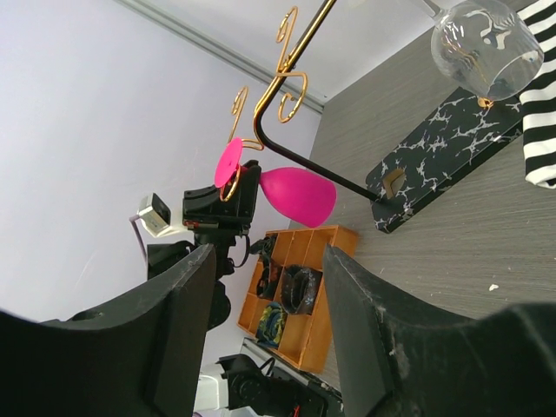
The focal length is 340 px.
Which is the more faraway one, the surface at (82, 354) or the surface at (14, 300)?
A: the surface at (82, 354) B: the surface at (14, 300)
B: the surface at (14, 300)
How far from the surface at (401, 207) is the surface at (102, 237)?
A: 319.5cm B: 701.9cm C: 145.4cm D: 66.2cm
D: 66.2cm
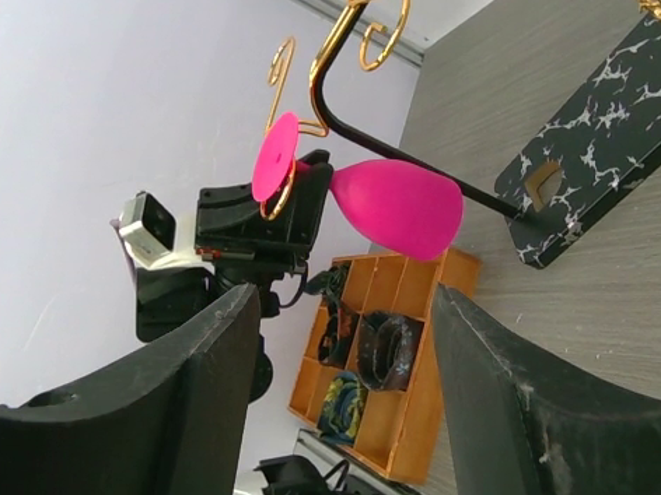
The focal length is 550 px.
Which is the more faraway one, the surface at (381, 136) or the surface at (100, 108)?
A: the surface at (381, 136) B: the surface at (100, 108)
A: the surface at (381, 136)
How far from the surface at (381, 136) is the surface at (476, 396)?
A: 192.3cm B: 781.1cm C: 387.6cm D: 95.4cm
D: 95.4cm
